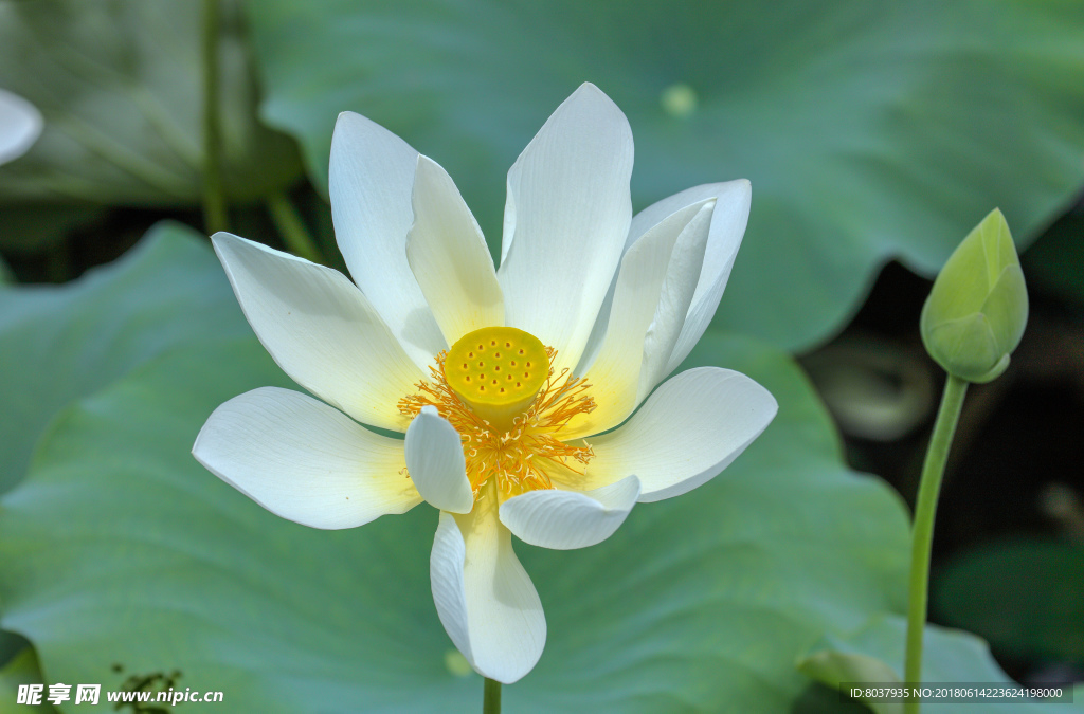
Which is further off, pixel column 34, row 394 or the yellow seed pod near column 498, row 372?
Pixel column 34, row 394 is further away.

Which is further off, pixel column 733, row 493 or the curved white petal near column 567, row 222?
Pixel column 733, row 493 is further away.

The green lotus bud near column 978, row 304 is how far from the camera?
About 37.0 cm from the camera.

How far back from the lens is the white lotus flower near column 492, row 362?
The camera is 37.6 cm from the white lotus flower near column 492, row 362.

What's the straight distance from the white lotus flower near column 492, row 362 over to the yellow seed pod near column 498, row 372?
About 0.4 cm.

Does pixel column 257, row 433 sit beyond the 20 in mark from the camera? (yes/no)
no

